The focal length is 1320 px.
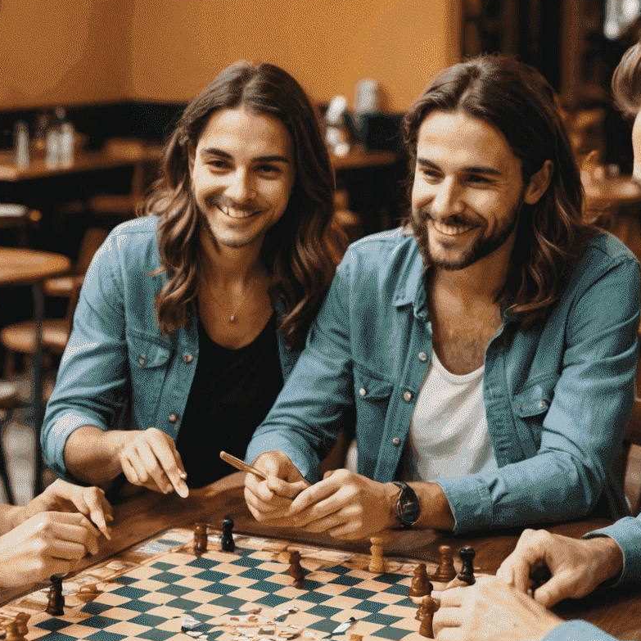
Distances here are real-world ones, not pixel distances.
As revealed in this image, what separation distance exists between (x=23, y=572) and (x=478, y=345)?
0.98 m

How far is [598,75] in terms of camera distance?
11.2 metres

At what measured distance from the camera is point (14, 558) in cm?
160

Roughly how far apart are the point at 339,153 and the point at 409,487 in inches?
215

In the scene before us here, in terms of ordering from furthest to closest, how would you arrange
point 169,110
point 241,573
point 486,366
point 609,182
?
1. point 169,110
2. point 609,182
3. point 486,366
4. point 241,573

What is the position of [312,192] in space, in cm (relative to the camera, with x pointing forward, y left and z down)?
(254, 2, -25)

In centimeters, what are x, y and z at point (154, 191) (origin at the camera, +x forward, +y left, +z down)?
(267, 34, -26)

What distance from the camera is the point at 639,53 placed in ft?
4.98

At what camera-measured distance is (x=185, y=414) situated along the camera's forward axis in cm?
254

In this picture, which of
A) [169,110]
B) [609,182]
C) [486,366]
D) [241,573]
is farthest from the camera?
[169,110]

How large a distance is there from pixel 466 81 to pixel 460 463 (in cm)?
65

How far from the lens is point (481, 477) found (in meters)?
1.99

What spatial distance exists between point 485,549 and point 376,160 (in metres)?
5.60

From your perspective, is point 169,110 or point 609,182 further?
point 169,110

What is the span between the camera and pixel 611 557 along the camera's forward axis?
5.57ft

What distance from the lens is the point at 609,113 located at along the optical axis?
1085 centimetres

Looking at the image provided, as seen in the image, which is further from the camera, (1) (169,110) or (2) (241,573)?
(1) (169,110)

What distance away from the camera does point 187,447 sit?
257 centimetres

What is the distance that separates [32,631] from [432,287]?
1065 mm

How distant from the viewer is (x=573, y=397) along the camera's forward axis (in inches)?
84.9

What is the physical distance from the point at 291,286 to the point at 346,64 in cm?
567

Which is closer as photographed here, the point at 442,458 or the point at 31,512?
the point at 31,512

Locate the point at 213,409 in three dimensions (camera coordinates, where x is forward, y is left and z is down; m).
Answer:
(2.54, 0.21, 0.17)
